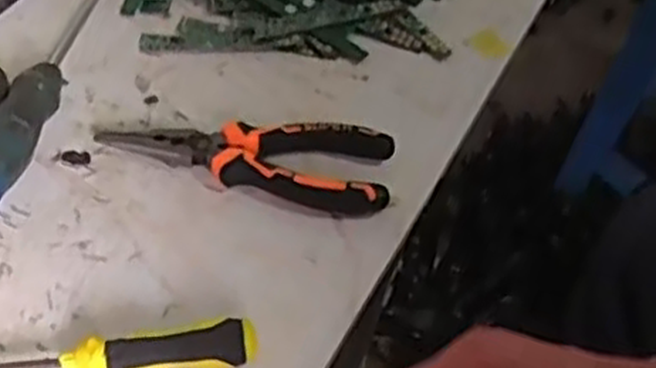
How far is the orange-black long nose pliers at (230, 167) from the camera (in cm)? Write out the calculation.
Edges: (93, 139), (395, 144)
Actual size parallel to the image plane ≈ 16.7 cm
Apparent size = √((395 - 93)² + (144 - 139)²) = 302 px
Focal length ≈ 890 px
Distance = focal length × actual size / apparent size = 890 × 16.7 / 302 = 49.2 cm
